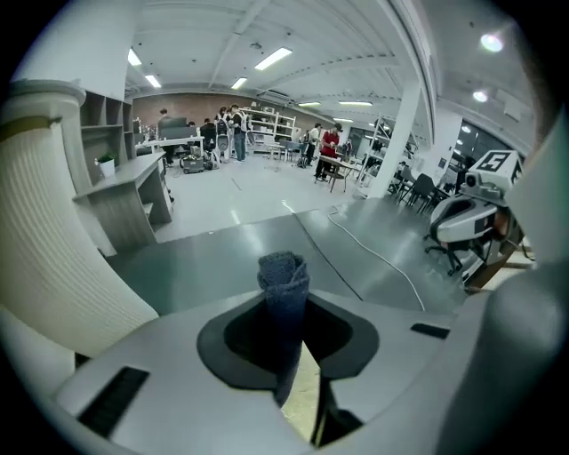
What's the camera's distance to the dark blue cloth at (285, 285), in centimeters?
8.2 cm.
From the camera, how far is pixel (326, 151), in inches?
119.8 in.
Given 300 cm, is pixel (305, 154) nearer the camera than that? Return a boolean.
False
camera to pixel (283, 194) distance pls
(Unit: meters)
2.395 m.
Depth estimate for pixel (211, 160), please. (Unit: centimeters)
281.2 cm.
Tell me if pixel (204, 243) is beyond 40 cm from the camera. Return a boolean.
True
